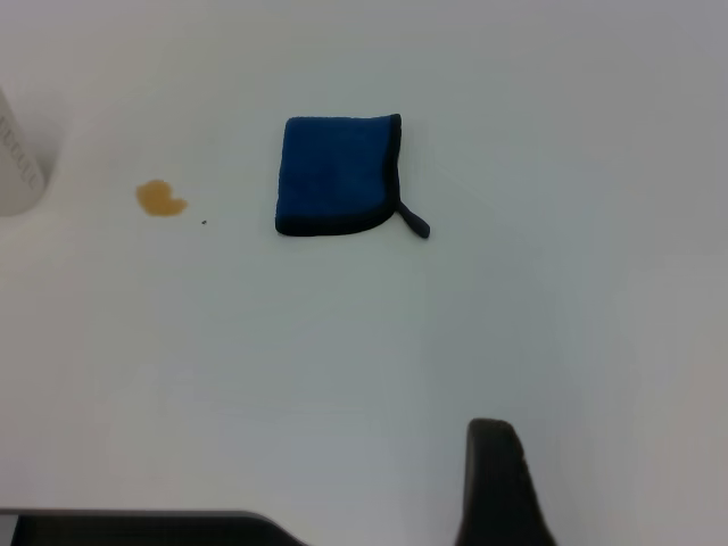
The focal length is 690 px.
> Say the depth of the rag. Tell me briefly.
Looks like 602 mm.
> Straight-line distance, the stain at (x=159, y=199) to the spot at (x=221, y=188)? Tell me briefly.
About 55 mm apart.
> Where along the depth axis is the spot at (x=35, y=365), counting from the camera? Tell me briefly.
About 540 mm.
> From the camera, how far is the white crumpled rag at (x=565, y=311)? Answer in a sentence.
This image doesn't seem to have a white crumpled rag in it.
